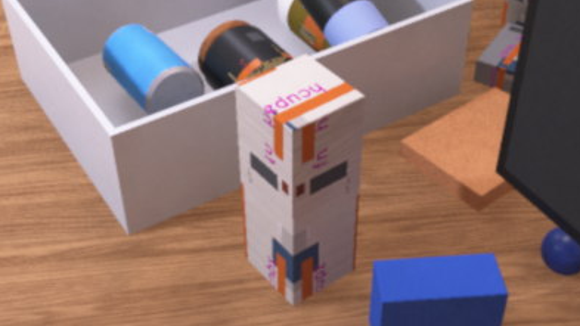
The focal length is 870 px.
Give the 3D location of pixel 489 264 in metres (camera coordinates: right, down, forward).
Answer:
(0.153, 0.078, 0.674)

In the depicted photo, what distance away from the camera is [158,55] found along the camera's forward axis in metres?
0.87

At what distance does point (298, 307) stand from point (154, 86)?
0.875 feet

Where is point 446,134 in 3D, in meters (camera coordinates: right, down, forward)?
(0.157, -0.028, 0.875)

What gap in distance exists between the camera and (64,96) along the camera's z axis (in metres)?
0.83

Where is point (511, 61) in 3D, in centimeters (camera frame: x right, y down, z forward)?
(24.2, -11.2, 95.7)

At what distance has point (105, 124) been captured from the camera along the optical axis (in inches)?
28.91

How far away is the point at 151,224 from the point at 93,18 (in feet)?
1.00

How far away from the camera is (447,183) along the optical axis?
0.84 m

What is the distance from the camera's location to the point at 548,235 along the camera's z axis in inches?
29.66

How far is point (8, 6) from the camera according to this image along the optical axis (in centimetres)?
90.8

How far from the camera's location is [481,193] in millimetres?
810

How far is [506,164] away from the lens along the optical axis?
2.138ft

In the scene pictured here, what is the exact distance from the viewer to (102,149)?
767 mm
